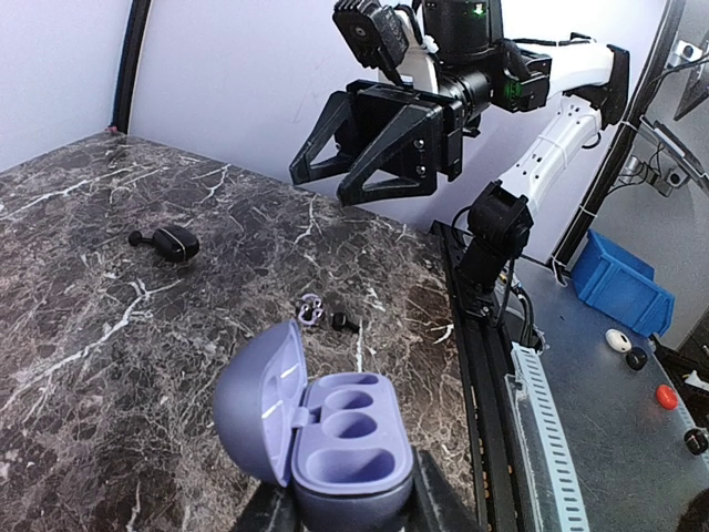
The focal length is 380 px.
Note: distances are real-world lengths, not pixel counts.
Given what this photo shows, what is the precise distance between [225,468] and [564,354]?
469 mm

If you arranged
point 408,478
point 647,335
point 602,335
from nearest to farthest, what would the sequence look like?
point 408,478, point 602,335, point 647,335

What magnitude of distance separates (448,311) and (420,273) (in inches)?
3.34

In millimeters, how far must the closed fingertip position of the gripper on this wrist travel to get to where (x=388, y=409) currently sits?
19

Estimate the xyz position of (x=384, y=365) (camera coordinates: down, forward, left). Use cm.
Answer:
(9.5, 36.4, -3.9)

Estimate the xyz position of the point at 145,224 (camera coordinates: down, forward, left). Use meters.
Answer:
(-0.054, 0.427, 0.248)

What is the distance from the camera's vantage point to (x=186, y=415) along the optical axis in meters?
0.248

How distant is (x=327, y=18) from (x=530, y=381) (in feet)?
2.174

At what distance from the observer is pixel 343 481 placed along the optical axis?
2.93 inches

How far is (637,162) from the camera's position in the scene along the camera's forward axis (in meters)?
0.592

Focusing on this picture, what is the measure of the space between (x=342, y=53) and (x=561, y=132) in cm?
40.1

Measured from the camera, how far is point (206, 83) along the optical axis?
0.674 meters

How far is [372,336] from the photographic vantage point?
395 mm

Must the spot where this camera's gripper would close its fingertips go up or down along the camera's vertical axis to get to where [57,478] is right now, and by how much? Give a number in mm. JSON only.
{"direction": "down", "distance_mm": 79}

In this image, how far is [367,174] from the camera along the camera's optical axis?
0.754ft

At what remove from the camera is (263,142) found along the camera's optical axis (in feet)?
2.363

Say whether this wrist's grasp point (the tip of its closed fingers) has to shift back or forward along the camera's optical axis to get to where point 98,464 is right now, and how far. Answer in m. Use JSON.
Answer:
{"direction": "forward", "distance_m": 0.096}

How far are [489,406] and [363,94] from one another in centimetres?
31.3

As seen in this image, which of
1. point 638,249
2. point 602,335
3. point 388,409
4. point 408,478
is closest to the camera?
point 408,478

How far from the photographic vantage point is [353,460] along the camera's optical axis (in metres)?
0.077

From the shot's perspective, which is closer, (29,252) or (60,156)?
(29,252)

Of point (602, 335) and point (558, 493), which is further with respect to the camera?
point (602, 335)

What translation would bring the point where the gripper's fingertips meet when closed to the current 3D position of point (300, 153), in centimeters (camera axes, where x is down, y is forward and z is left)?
(-13.3, 16.3, 3.3)

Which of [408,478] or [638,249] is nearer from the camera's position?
[408,478]

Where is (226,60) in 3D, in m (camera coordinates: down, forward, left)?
(-0.406, 0.646, 0.233)

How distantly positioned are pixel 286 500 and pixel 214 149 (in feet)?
2.559

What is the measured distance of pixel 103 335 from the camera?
275 mm
